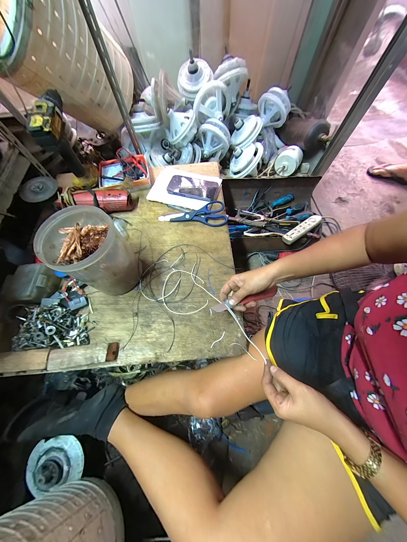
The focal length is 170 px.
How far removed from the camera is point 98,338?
40.7cm

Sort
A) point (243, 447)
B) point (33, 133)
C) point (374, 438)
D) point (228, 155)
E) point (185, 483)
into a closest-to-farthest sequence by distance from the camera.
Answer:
point (374, 438)
point (185, 483)
point (33, 133)
point (243, 447)
point (228, 155)

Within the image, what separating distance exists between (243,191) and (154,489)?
0.966 metres

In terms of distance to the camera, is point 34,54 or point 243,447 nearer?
point 34,54

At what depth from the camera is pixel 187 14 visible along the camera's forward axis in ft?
2.149

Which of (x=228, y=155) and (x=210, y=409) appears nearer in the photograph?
(x=210, y=409)

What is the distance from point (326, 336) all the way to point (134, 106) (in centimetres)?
100.2

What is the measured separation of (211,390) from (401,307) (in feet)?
1.170

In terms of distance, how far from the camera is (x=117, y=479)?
1.656 feet

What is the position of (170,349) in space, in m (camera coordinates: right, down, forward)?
(-0.076, 0.181, 0.394)

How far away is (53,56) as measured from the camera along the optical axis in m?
0.433

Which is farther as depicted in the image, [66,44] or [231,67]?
[231,67]

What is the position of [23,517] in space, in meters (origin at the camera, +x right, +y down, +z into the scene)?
(-0.296, 0.407, 0.283)

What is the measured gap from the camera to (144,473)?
1.186ft

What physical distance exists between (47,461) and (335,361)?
75.9cm

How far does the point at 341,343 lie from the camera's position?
341mm

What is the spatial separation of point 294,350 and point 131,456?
0.444 meters

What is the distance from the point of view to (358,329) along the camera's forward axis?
248mm

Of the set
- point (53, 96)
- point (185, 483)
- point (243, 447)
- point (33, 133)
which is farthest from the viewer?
point (243, 447)

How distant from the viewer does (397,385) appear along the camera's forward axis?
0.193 metres

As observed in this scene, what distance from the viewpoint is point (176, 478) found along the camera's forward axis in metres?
0.343

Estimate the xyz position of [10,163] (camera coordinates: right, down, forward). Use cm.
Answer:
(-59.2, -32.9, 52.5)

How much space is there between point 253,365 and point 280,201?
0.706 meters
